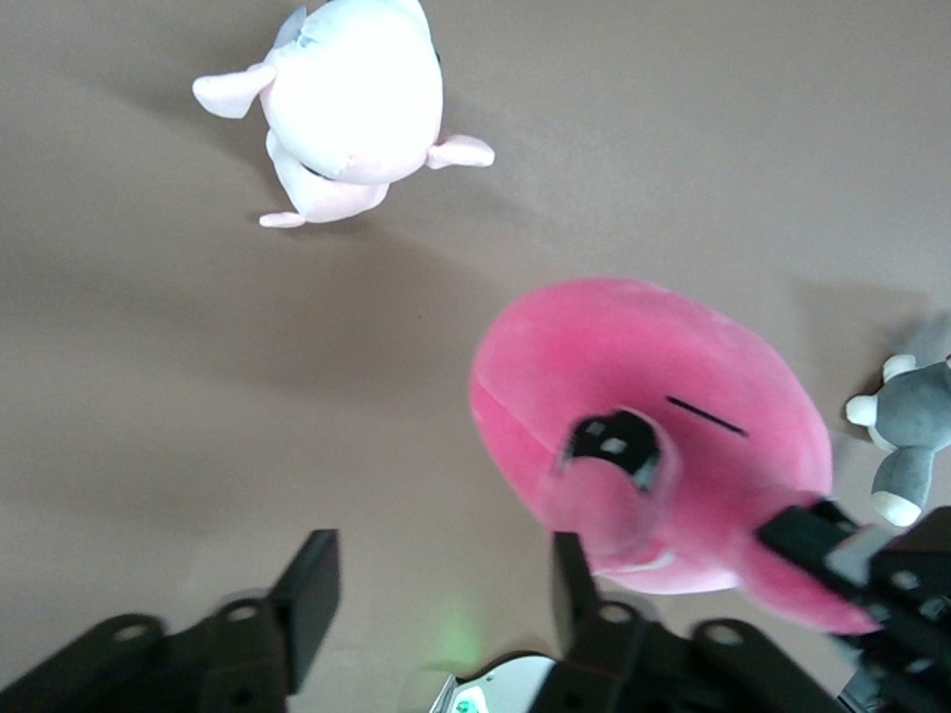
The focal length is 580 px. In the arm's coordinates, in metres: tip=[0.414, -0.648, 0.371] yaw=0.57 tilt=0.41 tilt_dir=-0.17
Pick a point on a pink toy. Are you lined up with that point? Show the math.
Pink toy: pixel (645, 424)
Spot straight below the gripper: (333, 292)
Offset right in the picture ≈ 0.128 m
Offset up in the picture ≈ -0.017 m
Picture right, in the arm's axes = (cos(yaw), sin(yaw)) = (cos(0.57), sin(0.57)) = (0.842, 0.540)
Picture up, in the arm's axes = (-sin(yaw), cos(yaw)) = (-0.540, 0.842)
Move = offset right × picture right + offset up × picture up = 0.128 × (0.842, 0.540) + (-0.017) × (-0.540, 0.842) = (0.117, 0.055) m
Goal = tip + move = (0.414, -0.648) + (0.117, 0.055) = (0.531, -0.593) m
Length of the move = √(0.117² + 0.055²) = 0.129 m
Lined up (within 0.02 m)? 0.129 ≥ 0.02, so no
